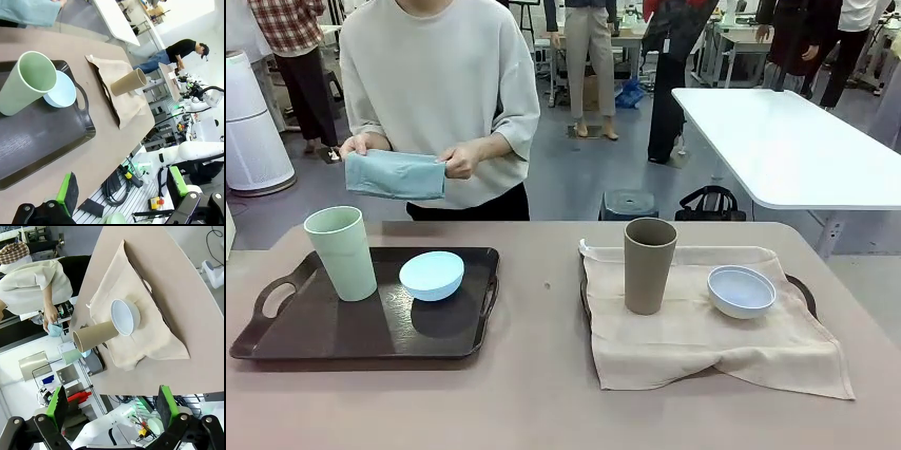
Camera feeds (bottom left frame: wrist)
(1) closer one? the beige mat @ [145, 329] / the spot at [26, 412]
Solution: beige mat @ [145, 329]
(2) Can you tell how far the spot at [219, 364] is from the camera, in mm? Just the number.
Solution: 323
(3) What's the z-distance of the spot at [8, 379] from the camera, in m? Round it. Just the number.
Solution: 3.92
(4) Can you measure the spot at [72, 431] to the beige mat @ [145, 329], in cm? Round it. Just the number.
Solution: 448
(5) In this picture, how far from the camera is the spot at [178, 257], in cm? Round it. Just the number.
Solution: 33
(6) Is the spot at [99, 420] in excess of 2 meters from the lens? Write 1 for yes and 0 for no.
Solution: 0
